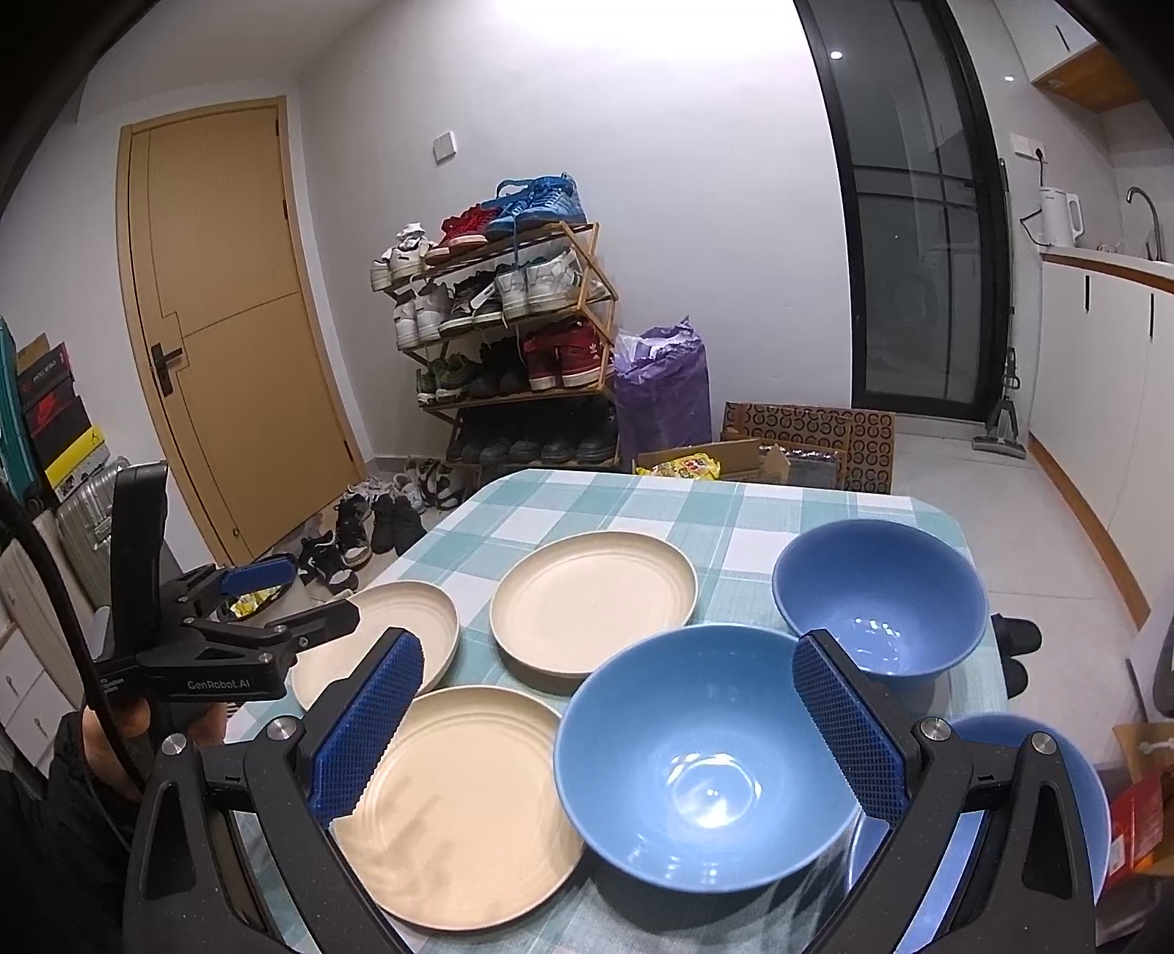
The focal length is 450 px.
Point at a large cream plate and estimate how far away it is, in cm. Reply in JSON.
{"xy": [585, 597], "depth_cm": 44.7}
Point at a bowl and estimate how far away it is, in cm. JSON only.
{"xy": [695, 770], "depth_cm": 26.1}
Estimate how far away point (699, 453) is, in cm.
104.4
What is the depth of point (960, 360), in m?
1.365
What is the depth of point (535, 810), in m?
0.253
